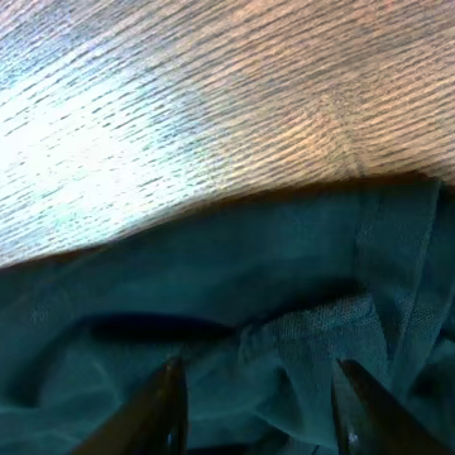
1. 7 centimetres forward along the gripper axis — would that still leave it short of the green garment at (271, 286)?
No
